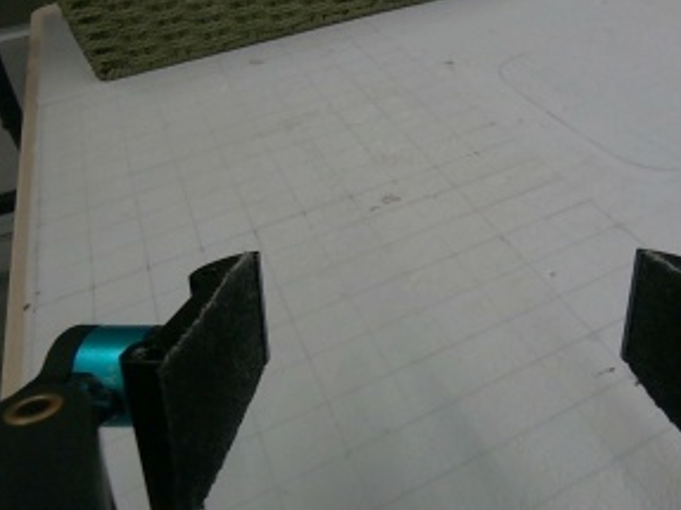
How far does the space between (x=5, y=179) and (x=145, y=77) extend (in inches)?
53.89

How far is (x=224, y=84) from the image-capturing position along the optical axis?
35.8cm

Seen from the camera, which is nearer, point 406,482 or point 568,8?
point 406,482

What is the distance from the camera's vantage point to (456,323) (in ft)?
0.622

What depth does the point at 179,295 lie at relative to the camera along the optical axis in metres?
0.221

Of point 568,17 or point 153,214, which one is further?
point 568,17

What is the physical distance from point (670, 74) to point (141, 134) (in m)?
0.322

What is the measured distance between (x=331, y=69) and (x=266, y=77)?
0.144 ft

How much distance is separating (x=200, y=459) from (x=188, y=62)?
1.204 feet

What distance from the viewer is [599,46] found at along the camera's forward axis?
33.3 cm

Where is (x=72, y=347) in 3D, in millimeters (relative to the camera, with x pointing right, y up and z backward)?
(-40, -14, -82)

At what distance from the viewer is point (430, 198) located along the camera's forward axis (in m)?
0.243

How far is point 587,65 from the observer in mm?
315

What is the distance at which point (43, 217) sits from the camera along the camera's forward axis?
0.901ft

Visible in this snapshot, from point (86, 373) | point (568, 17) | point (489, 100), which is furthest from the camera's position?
point (568, 17)

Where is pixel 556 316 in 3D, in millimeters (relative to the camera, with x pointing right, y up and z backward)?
(80, -23, -185)

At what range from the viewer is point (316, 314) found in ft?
0.665

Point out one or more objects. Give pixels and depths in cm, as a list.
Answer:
- white gridded mat [423,217]: 23.4 cm
